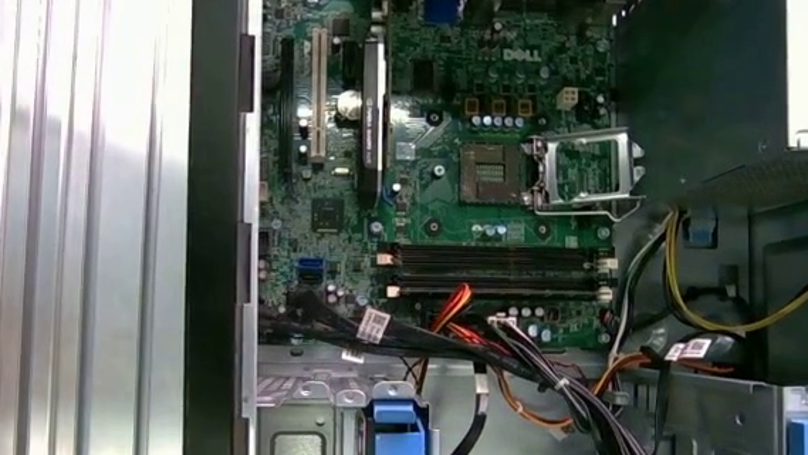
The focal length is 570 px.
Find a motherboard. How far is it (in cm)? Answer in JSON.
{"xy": [406, 113], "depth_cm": 38.0}
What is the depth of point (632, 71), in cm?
37.3
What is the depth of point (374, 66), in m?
0.309
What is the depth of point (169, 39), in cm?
38.9
